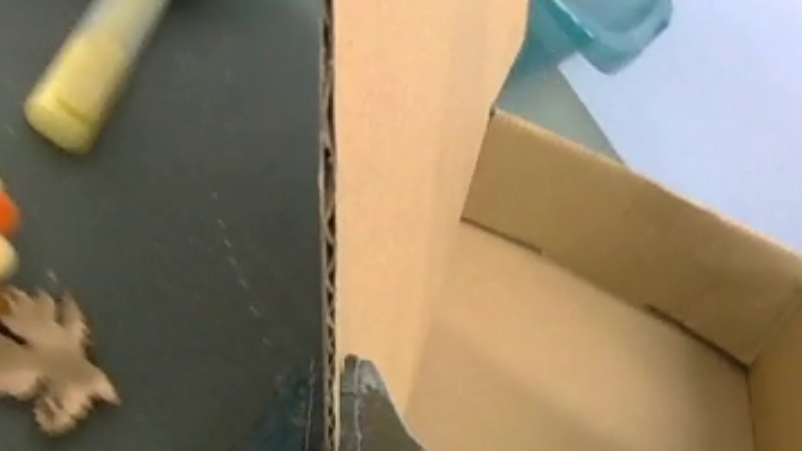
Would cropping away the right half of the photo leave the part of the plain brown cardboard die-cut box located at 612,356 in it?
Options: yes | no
no
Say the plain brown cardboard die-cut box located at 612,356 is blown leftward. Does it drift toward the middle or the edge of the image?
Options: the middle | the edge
the middle
